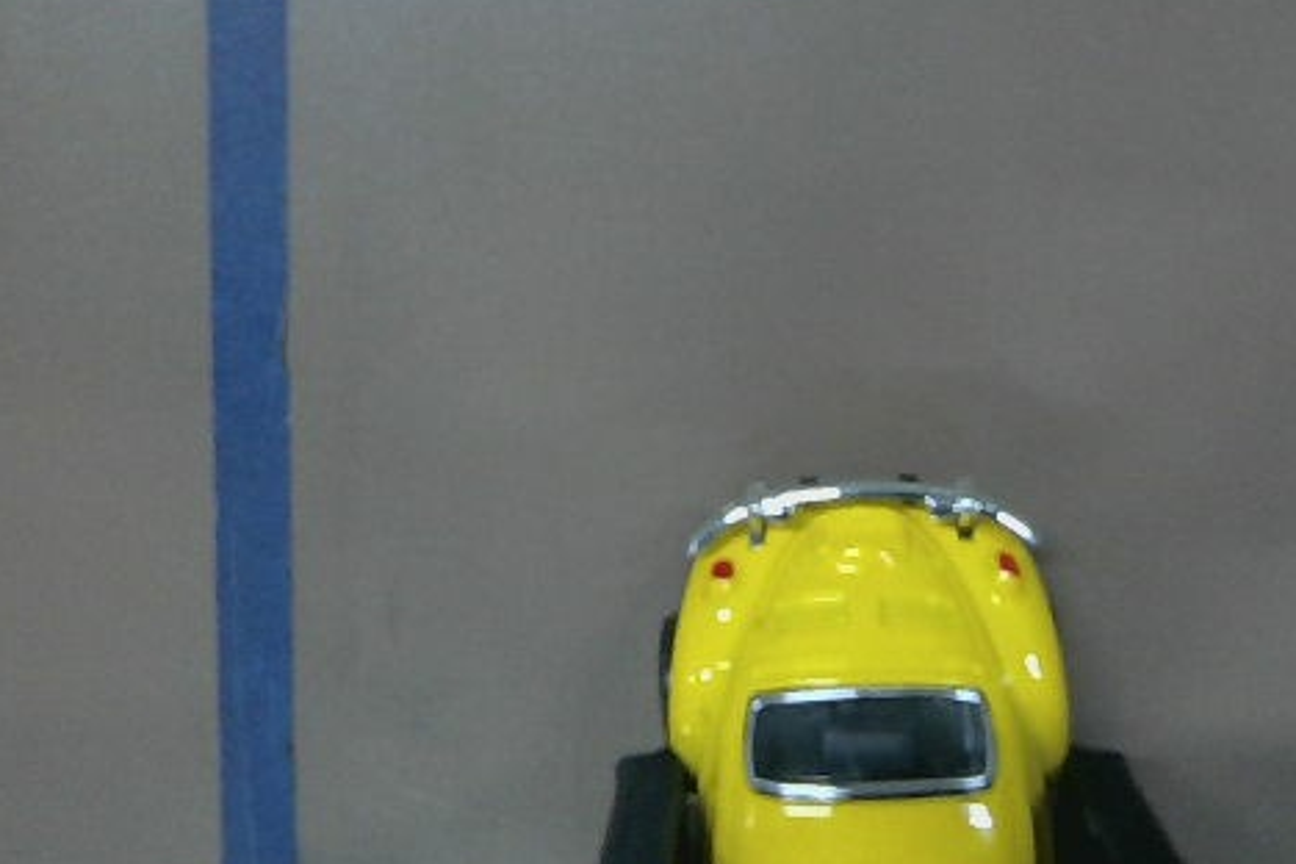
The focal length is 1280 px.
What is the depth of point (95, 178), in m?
0.163
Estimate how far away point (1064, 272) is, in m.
0.159
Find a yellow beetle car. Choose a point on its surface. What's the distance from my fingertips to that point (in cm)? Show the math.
Where the fingertips would meet: pixel (873, 835), depth: about 16.0 cm
Yellow beetle car: pixel (865, 668), depth: about 13.5 cm
Forward = object depth - fingertip depth = 13.5 - 16.0 = -2.5 cm
Right of the fingertips: about -0.2 cm
Down from the fingertips: about -2.7 cm
Distance = sqrt(forward^2 + right^2 + down^2) = sqrt((-2.5)^2 + (-0.2)^2 + (-2.7)^2) = 3.7 cm
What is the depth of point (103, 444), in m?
0.167
